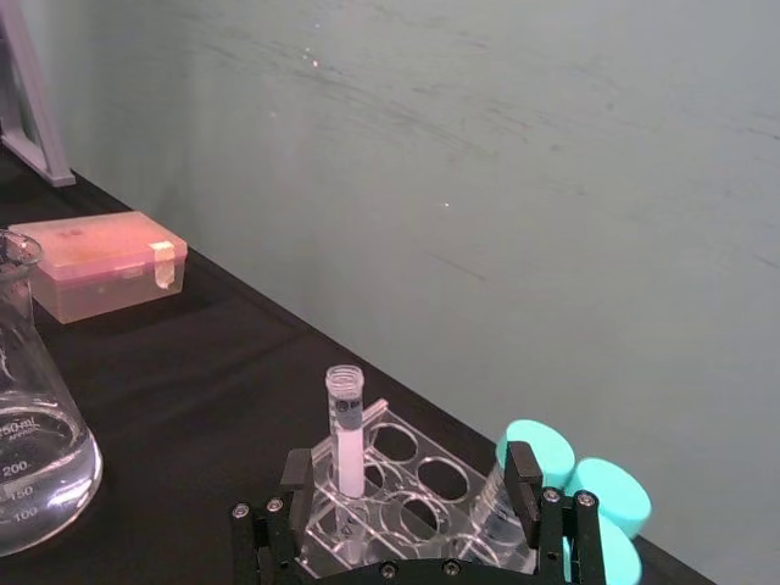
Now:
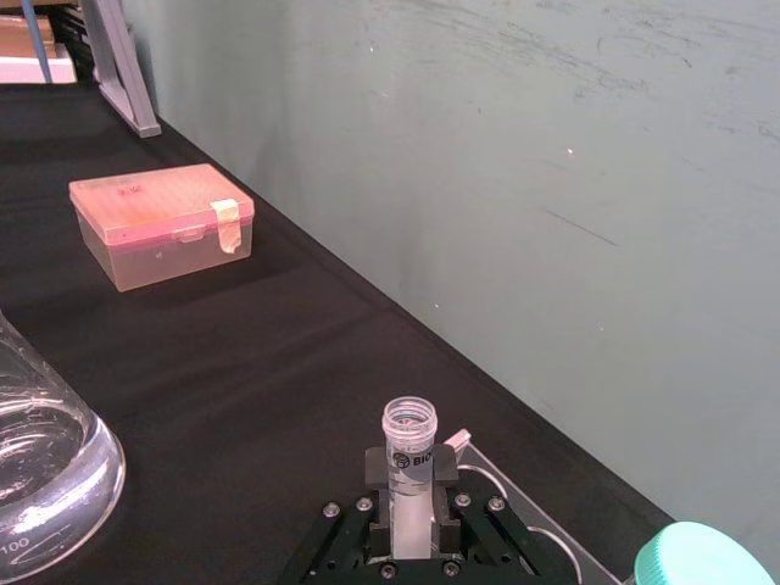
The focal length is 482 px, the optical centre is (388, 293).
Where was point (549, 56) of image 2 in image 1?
[424, 129]
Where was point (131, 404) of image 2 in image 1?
[90, 414]
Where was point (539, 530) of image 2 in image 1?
[439, 459]
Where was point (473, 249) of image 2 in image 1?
[370, 289]
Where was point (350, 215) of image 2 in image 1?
[253, 262]
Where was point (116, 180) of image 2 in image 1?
[54, 225]
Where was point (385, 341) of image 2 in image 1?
[308, 357]
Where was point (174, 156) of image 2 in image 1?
[89, 204]
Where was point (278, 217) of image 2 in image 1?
[198, 257]
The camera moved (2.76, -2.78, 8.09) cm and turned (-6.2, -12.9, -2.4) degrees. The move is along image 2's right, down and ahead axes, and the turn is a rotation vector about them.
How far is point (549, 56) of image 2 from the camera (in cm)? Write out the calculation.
Match in image 1: (424, 129)
Lens distortion: small
Without the rotation = (424, 129) rotated by (6.2, 12.9, 2.4) degrees = (550, 63)
Disparity in y = 63 - 56 = 7 px, too small to triangulate
Estimated depth ≈ 58.8 cm
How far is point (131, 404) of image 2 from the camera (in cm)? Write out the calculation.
Match in image 1: (90, 414)
Lens distortion: small
Without the rotation = (90, 414) rotated by (6.2, 12.9, 2.4) degrees = (224, 341)
Disparity in x = 224 - 131 = 93 px
Pixels from centre = 224 - 388 = -164 px
Depth = (focal length · move right - pixels from centre · move ahead) / disparity = (482 · 2.76 - (-164) · 8.09) / 93 = (1330.32 - (-1326.76)) / 93 = 2657.08 / 93 = 28.6 cm
